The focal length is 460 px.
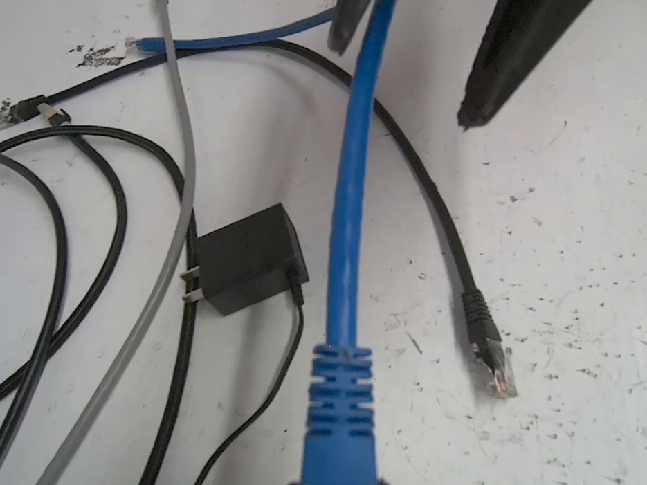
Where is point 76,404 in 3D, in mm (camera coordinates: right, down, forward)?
(-127, 78, 246)

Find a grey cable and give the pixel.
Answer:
(187, 136)

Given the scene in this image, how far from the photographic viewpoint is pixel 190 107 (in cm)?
33.7

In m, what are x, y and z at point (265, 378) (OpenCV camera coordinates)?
(-0.027, 0.060, 0.225)

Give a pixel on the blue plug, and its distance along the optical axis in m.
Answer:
[338,428], 0.082 m

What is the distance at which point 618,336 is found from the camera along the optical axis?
0.192m

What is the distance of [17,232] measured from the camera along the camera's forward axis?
0.321 meters

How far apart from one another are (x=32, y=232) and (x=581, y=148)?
0.340 m

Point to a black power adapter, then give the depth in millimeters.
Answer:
[248, 262], 228 millimeters

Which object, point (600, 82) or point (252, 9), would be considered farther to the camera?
point (252, 9)

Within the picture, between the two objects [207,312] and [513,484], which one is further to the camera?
[207,312]

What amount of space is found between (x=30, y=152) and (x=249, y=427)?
279 millimetres

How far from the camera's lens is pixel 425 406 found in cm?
20.0

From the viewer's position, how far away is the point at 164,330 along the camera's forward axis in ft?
0.829

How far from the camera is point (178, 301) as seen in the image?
0.852 ft

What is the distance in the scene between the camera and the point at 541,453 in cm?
18.0

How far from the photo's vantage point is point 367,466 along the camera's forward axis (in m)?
0.081

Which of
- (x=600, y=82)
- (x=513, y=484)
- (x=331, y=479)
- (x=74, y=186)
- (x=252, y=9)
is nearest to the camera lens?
(x=331, y=479)

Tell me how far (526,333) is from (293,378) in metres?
0.107

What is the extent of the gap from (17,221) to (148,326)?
14.6 centimetres
